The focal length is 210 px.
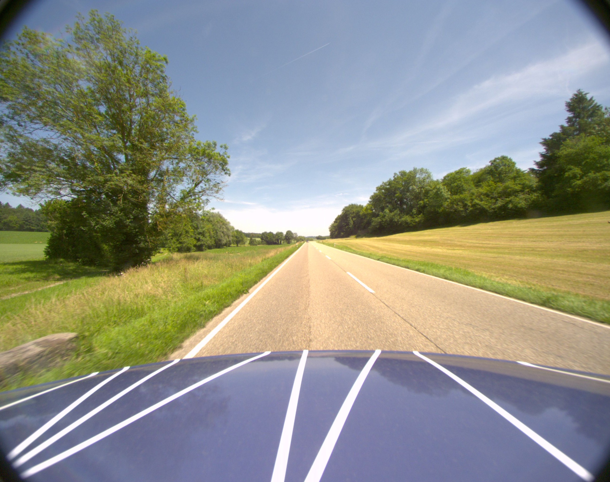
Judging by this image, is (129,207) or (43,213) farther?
(43,213)

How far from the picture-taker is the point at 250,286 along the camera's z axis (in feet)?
25.5

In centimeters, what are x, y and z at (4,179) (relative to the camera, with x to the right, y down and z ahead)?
(-2673, -562, 1896)

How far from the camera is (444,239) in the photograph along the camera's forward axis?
35.3 m

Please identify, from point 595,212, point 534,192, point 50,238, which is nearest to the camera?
point 50,238

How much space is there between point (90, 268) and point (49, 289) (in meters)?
13.6

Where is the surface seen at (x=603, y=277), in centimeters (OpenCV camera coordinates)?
(1440, 164, 1036)

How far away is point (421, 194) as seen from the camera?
259ft

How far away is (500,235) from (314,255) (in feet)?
88.9

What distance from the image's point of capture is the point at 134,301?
7.41 meters

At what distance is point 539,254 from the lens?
17.4 meters

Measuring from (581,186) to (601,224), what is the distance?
2612cm

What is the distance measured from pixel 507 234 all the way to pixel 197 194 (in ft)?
136

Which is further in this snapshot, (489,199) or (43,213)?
(489,199)

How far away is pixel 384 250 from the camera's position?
32946 mm

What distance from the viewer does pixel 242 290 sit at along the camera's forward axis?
7.27 meters

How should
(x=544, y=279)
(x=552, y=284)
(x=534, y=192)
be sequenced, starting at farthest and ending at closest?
(x=534, y=192) → (x=544, y=279) → (x=552, y=284)

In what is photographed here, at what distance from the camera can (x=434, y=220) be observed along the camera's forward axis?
70.7m

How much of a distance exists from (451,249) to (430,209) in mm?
50742

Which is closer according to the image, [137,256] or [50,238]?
[137,256]

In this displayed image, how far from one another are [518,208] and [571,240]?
37.9 m

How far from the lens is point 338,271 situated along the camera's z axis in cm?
1170

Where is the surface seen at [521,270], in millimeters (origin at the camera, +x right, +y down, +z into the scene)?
(13140, 1645, 13079)
